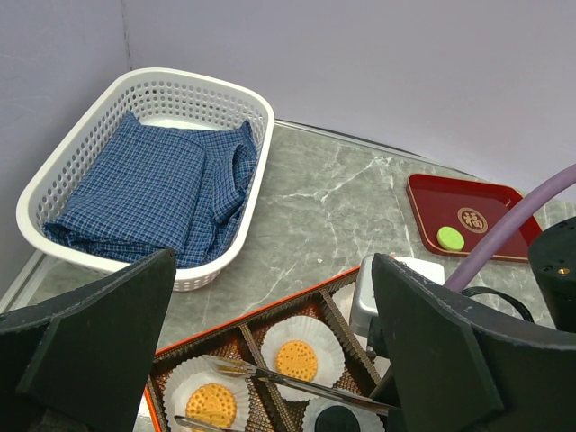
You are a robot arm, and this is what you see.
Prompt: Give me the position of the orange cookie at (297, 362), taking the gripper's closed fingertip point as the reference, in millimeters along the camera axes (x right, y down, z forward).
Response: (18, 142, 241)

